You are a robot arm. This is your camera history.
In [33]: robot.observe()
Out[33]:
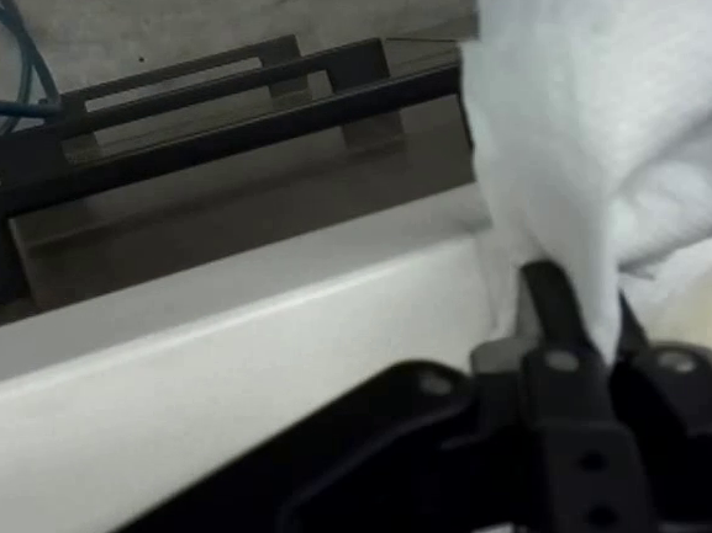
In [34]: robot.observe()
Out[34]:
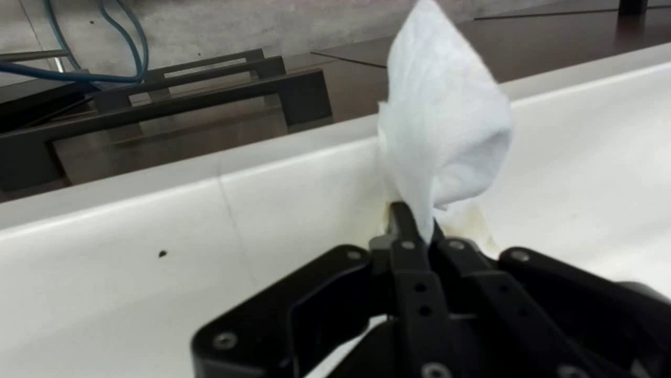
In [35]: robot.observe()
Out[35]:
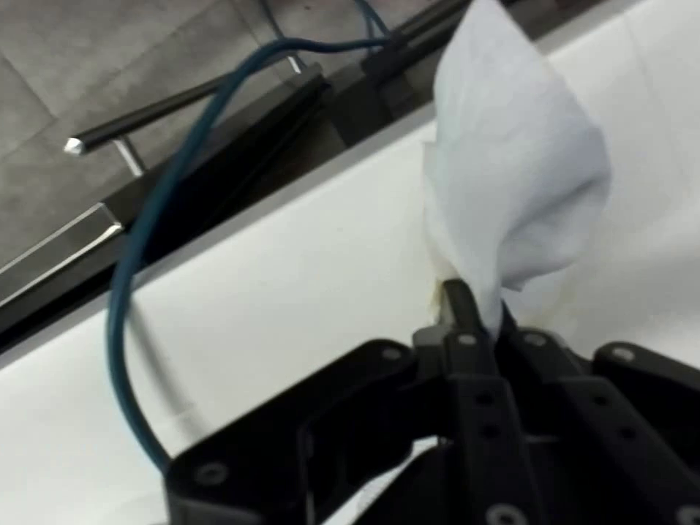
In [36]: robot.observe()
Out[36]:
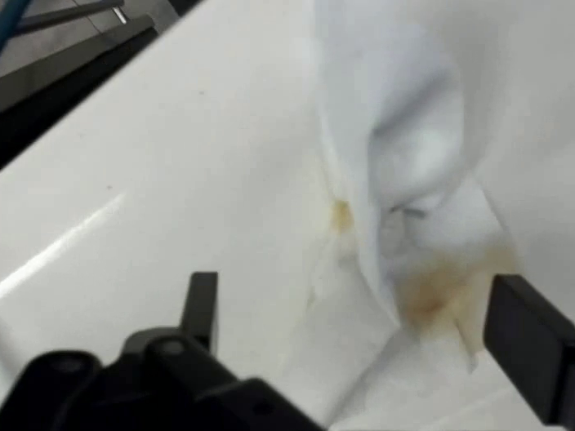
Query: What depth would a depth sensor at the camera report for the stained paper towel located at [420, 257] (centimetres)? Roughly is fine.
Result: Approximately 22 cm.
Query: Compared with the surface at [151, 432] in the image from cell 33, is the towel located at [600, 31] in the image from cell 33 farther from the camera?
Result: no
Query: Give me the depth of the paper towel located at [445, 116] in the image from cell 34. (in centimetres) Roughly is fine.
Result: Close to 14 cm.
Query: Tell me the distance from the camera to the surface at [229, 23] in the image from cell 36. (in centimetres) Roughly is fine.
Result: I'd estimate 19 cm.
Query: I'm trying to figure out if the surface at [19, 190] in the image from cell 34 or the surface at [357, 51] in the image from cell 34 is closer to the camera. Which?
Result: Pretty sure it's the surface at [19, 190] in the image from cell 34.
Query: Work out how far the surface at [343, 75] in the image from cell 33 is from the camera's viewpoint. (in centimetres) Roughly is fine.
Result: I'd say 51 cm.
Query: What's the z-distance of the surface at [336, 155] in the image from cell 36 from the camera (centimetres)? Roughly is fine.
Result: Roughly 20 cm.
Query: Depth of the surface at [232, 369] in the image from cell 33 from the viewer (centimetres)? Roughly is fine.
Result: I'd estimate 18 cm.
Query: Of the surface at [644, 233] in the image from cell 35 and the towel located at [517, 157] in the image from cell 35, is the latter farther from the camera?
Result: no
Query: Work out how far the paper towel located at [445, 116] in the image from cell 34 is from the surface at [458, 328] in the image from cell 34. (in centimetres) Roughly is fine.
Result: I'd say 8 cm.
